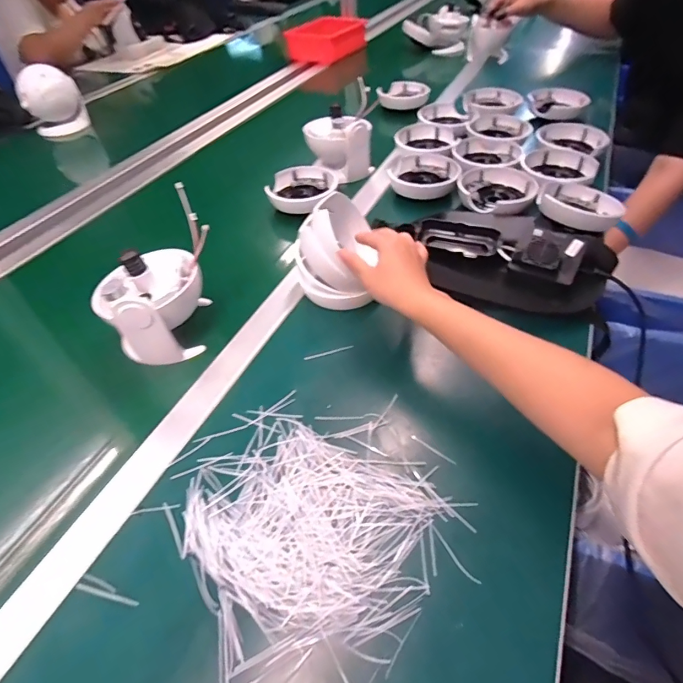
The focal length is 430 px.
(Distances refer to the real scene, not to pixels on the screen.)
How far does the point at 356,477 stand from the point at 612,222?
497 mm

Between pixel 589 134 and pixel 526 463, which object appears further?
pixel 589 134

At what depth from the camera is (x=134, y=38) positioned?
4.798ft

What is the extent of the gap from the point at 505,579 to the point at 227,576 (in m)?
0.216

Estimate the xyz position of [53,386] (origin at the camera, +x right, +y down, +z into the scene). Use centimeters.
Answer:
(-64.6, 10.2, 95.4)

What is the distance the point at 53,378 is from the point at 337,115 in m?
0.828

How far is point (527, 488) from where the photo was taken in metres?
0.378

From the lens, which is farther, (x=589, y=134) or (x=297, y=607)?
(x=589, y=134)

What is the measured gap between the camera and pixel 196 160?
1.278 m

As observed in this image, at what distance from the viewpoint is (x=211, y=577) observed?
336 mm

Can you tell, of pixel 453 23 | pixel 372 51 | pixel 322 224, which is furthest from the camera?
pixel 372 51

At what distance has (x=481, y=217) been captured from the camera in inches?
24.71

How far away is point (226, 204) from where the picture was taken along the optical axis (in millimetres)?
1378

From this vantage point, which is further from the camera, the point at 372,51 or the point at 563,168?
the point at 372,51

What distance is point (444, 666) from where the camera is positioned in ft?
1.006

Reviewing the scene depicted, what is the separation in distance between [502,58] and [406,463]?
130.8cm

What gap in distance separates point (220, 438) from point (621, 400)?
13.56 inches

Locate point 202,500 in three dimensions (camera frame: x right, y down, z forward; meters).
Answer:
(-0.124, 0.142, 0.379)

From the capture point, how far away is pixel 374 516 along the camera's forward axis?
361 mm

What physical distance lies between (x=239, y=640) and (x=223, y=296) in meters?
1.237

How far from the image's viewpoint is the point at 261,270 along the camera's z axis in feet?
4.946

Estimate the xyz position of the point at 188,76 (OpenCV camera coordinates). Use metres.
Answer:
(-0.798, -1.380, 2.213)

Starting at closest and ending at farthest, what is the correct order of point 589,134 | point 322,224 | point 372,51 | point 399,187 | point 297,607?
1. point 297,607
2. point 322,224
3. point 399,187
4. point 589,134
5. point 372,51
